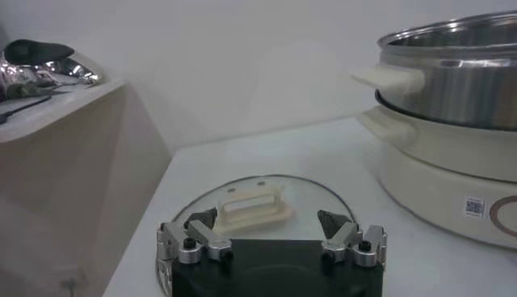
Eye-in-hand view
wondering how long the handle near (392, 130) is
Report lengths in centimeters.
7.4 cm.
